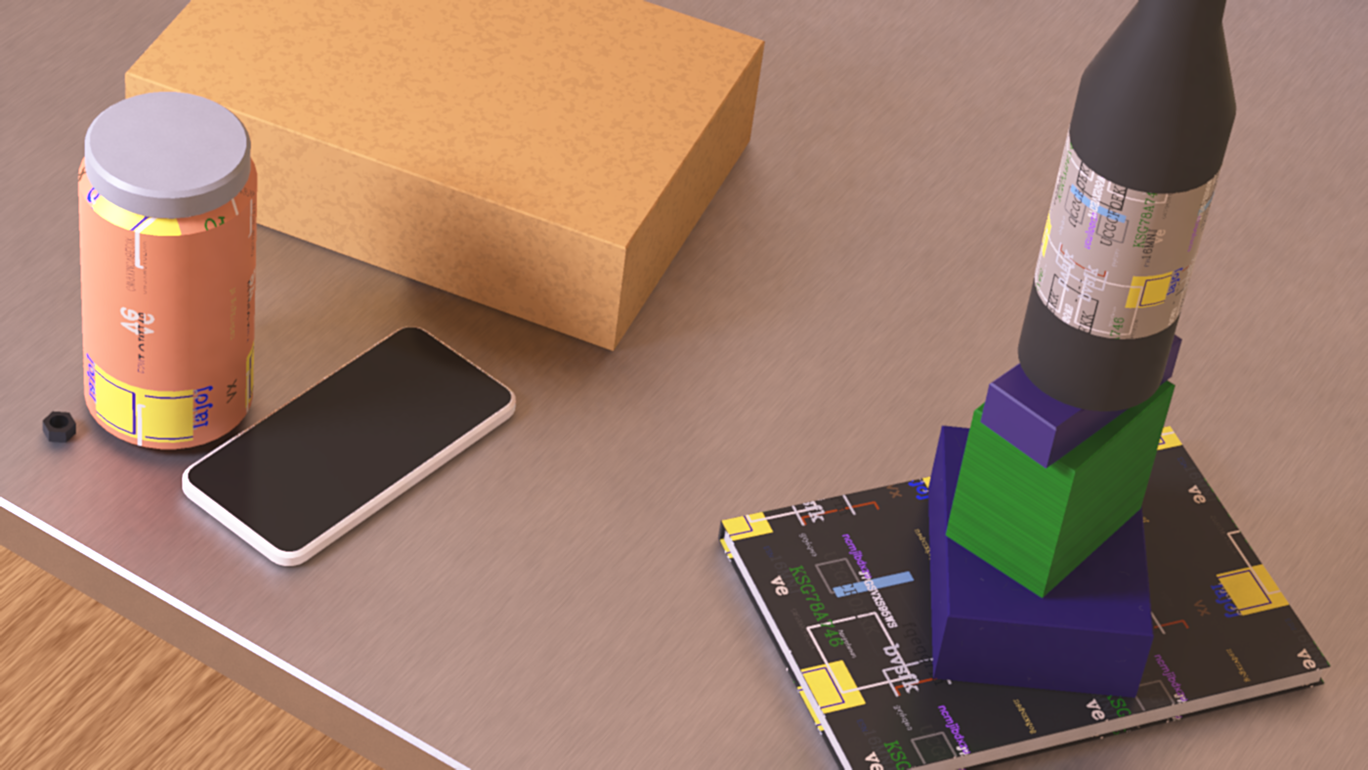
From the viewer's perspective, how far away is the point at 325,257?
158.3cm

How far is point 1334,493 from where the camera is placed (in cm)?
153.8

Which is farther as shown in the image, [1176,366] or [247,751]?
[247,751]

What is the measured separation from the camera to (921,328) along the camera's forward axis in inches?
62.62

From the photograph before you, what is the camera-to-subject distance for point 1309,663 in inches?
56.79

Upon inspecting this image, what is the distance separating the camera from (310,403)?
1.500 meters

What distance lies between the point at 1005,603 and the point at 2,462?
443mm

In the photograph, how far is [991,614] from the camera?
138.8 centimetres

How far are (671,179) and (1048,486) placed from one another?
0.282m

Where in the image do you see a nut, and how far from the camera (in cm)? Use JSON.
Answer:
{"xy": [59, 421], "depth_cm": 148.3}

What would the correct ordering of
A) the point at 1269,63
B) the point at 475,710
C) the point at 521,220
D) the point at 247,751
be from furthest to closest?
the point at 247,751, the point at 1269,63, the point at 521,220, the point at 475,710

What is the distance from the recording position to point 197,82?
1.566 meters

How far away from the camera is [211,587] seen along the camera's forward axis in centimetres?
142.5

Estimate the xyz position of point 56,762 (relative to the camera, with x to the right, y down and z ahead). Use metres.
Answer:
(-0.476, 0.286, 2.531)

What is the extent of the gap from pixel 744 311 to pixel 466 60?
0.180m

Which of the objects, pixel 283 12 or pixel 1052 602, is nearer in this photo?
pixel 1052 602

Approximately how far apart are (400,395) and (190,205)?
0.551 ft

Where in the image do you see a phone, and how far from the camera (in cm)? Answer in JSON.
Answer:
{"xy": [348, 445], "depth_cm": 148.3}

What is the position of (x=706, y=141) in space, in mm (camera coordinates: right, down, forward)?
(11, -116, 1590)
